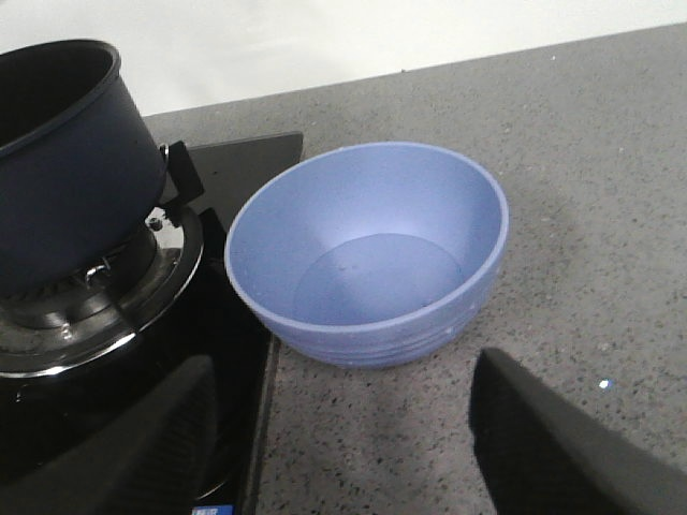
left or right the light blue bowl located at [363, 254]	right
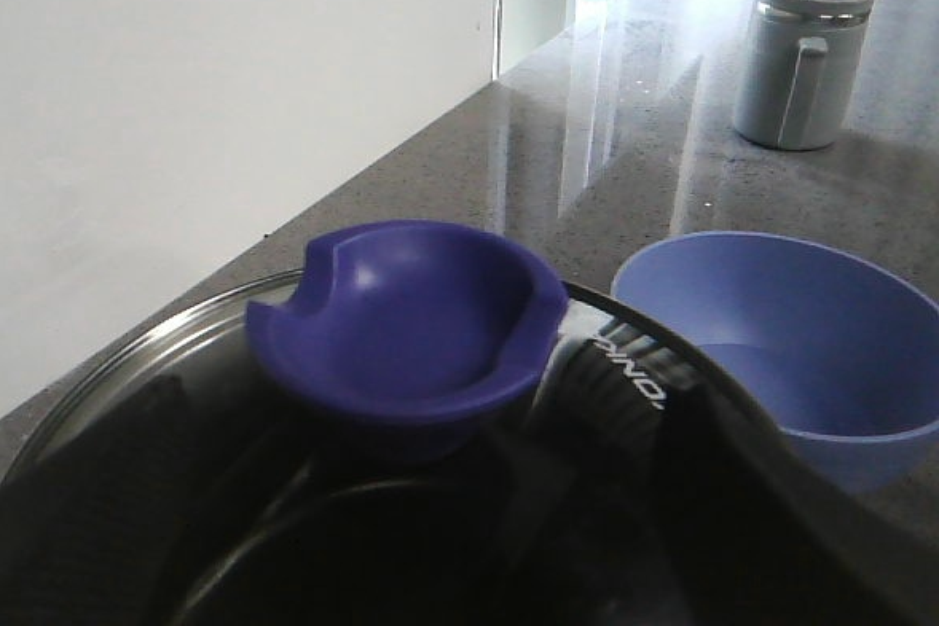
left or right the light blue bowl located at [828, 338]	right
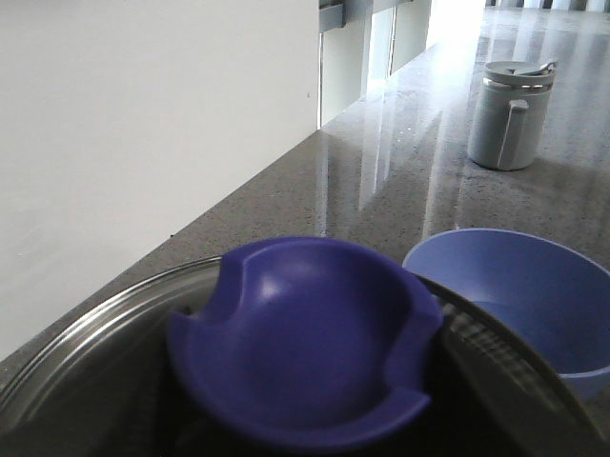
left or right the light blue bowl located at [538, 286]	right
